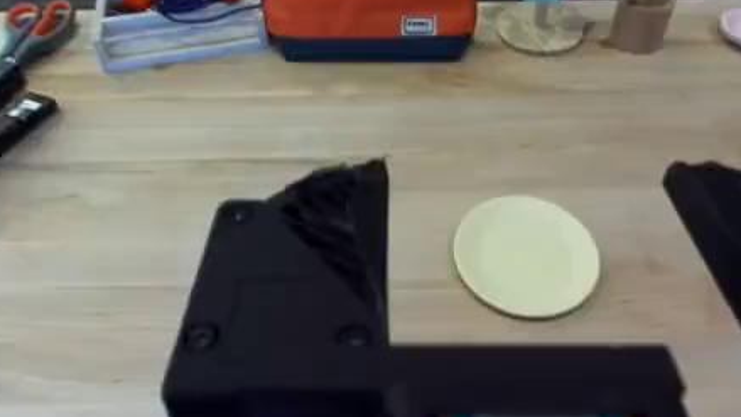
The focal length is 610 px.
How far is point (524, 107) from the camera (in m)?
0.633
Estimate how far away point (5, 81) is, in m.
0.585
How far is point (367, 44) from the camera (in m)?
0.680
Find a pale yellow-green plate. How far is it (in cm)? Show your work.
Position in the image: (529, 254)
Opposite edges: (459, 223), (593, 290)
Size in pixels = √((593 − 459)² + (290 − 223)²) = 150 px
Physical size ≈ 11.7 cm
Depth = focal length × physical size ÷ size in pixels = 610 × 11.7 ÷ 150 = 47.6 cm
